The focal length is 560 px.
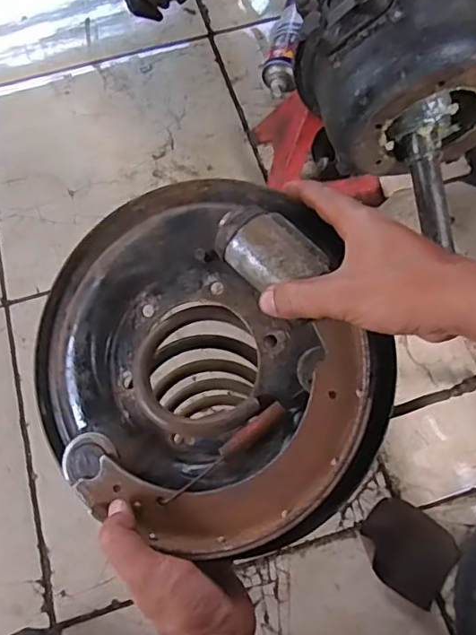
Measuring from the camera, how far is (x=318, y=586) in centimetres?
63.1

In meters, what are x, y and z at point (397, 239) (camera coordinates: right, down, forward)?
(0.093, -0.045, 0.328)

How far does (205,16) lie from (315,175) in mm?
389

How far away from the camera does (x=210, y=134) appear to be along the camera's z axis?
869 mm

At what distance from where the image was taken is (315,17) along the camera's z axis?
1.407 feet

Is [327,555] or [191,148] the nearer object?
[327,555]

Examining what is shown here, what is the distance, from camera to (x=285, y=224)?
1.252ft

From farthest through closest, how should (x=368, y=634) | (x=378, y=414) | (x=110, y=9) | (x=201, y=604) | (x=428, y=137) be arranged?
(x=110, y=9)
(x=368, y=634)
(x=428, y=137)
(x=378, y=414)
(x=201, y=604)

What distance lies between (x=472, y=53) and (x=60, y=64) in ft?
2.421

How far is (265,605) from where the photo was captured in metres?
0.622

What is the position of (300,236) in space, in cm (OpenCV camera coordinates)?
(4.2, -5.5, 37.9)

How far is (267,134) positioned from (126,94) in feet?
0.865

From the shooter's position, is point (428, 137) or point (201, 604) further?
point (428, 137)

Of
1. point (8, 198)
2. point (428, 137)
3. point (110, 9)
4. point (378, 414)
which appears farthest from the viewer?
point (110, 9)

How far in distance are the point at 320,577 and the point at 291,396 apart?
337mm

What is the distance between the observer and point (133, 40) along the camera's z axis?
0.945 metres

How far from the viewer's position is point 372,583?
62.8cm

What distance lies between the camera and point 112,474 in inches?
15.48

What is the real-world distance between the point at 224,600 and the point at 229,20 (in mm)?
922

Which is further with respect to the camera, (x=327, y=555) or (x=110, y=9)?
(x=110, y=9)

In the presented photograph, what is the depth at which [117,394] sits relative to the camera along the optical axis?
1.413ft

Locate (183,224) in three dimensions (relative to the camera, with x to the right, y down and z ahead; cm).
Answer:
(-4.2, -7.1, 42.9)

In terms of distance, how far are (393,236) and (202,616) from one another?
10.06 inches
